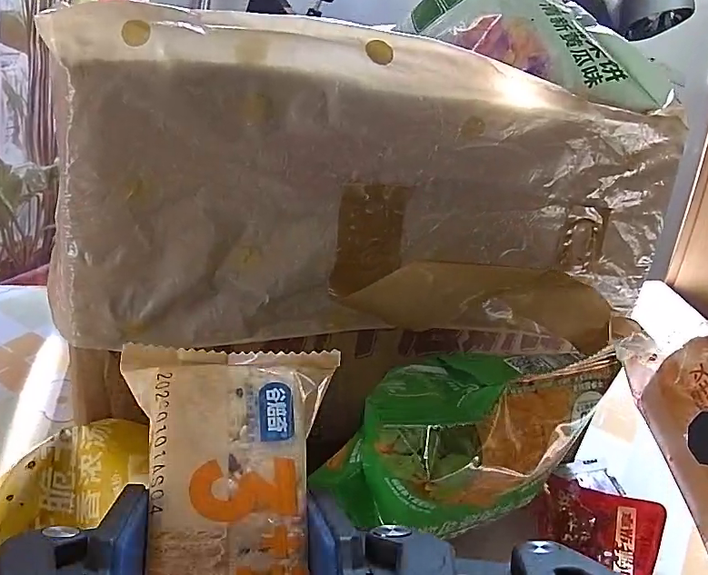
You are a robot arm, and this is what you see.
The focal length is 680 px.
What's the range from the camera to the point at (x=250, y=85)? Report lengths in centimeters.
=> ~23.2 centimeters.
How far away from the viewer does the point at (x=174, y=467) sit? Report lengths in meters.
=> ~0.135 meters.
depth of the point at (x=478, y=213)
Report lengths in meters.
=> ~0.285 meters.
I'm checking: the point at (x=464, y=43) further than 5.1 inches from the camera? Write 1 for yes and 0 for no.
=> 1
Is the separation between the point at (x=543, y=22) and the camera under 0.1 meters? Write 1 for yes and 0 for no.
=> 0
